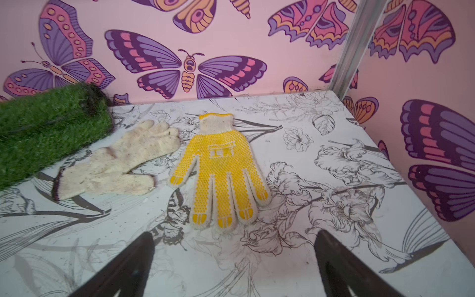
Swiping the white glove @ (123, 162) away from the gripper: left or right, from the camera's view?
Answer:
left
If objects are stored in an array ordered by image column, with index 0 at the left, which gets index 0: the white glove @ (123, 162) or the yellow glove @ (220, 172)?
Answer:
the white glove
